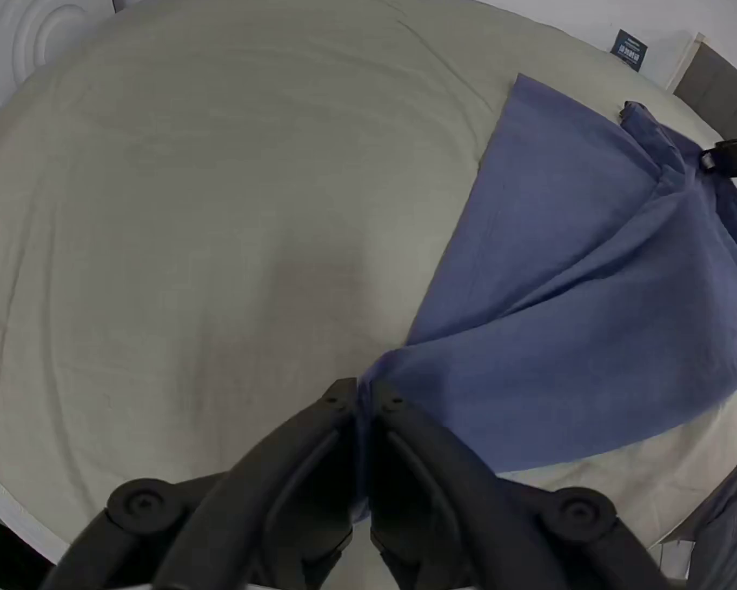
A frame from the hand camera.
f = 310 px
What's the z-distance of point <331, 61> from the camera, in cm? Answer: 24.4 centimetres
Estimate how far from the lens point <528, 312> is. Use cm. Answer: 16.5 centimetres
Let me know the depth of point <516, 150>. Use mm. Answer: 216 millimetres
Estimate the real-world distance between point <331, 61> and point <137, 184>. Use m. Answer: 0.218 metres
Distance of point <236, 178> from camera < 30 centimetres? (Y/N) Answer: Y
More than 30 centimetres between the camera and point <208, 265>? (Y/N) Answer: N
